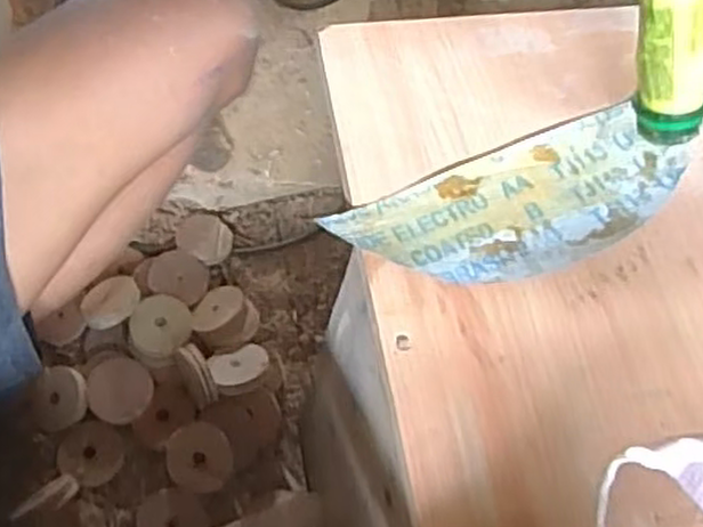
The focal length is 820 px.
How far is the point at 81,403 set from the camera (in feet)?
2.122

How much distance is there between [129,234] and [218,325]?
0.544ft

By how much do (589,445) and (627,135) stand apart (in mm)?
176

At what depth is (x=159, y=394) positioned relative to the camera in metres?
0.663

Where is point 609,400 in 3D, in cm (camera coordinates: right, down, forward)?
(11.3, 6.0, 38.4)

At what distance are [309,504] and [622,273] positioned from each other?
0.218m

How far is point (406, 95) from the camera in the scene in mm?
448

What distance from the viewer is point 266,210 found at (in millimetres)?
797

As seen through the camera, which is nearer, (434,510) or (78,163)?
(434,510)

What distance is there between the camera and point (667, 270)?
1.379 ft

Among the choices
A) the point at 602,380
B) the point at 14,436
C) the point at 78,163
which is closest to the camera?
the point at 602,380

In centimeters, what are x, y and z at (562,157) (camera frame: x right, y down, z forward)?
(10.8, -5.6, 44.2)

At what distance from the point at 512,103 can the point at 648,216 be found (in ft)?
0.300

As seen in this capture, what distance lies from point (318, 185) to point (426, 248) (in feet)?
1.356

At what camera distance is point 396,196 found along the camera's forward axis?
0.415 metres

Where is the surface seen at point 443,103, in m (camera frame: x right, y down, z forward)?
(0.049, -0.087, 0.450)

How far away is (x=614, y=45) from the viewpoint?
485mm

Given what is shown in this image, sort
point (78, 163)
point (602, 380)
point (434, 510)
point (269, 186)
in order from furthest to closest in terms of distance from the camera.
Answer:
1. point (269, 186)
2. point (78, 163)
3. point (602, 380)
4. point (434, 510)

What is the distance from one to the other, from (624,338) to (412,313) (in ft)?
0.323

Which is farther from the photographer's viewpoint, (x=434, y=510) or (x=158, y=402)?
(x=158, y=402)

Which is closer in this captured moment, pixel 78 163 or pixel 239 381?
pixel 78 163

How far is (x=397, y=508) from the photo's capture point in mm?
391

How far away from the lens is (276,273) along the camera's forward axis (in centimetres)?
75.5
